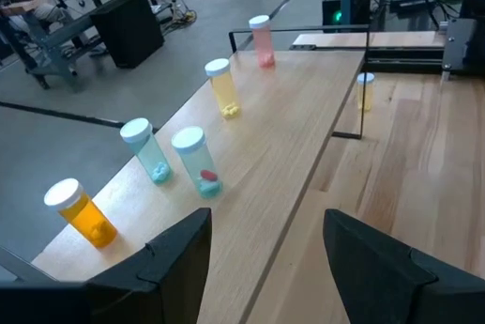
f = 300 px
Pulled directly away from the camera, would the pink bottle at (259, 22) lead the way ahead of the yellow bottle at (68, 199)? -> Yes.
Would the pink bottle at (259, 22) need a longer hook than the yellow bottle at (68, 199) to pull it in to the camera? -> Yes.
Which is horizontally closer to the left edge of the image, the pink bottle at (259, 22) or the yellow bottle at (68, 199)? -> The yellow bottle.
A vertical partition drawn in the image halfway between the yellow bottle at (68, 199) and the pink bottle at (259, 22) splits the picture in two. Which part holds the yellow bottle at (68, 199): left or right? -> Left.
